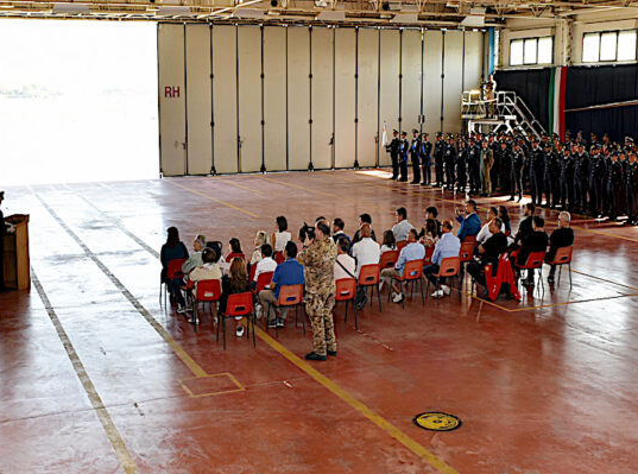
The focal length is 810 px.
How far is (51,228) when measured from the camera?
749 inches

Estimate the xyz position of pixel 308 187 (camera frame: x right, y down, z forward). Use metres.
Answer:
(-0.36, -1.68, 27.21)

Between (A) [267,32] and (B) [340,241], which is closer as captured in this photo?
(B) [340,241]

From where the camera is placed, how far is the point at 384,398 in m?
8.40

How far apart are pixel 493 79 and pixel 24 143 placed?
1035 inches

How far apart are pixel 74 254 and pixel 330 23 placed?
19223 mm

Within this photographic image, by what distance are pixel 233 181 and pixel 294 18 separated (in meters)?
6.93

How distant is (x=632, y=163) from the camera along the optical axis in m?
19.5

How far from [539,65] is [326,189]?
11649mm

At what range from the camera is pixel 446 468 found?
22.5ft

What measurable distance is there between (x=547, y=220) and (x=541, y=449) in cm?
1374

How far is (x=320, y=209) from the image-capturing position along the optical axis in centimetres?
2168

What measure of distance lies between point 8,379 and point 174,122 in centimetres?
2267

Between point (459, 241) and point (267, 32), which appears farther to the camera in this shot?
point (267, 32)

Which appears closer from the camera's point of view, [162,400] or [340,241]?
[162,400]

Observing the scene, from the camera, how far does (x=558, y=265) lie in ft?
45.5

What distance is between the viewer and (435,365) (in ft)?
31.0

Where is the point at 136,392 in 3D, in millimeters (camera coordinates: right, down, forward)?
(-1926, 1636, 8613)

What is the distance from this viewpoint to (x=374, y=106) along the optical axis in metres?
33.8

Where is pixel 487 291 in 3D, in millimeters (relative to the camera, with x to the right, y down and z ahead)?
(2613, 844, 12555)

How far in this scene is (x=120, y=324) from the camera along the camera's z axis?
11143 millimetres

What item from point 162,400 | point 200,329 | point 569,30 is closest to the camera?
point 162,400

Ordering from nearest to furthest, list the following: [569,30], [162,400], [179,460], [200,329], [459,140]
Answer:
[179,460]
[162,400]
[200,329]
[459,140]
[569,30]
